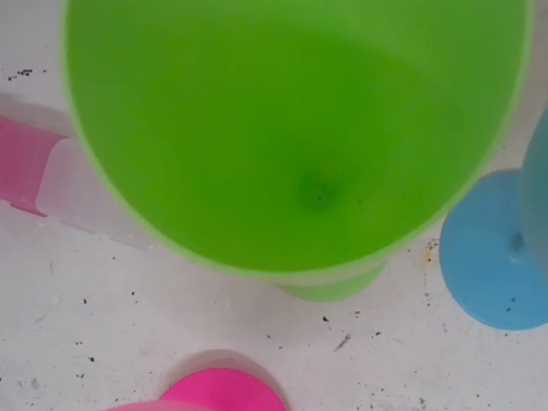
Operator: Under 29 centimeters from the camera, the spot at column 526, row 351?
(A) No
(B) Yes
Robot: B
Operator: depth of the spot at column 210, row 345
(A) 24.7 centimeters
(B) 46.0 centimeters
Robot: A
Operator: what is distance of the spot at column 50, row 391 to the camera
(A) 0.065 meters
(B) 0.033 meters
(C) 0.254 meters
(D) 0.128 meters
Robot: C
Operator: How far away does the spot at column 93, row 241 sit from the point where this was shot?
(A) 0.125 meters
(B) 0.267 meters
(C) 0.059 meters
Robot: B
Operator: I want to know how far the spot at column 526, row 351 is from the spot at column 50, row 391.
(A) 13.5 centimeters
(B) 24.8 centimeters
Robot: B
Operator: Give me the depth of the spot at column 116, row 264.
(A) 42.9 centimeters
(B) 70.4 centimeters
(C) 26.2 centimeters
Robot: C
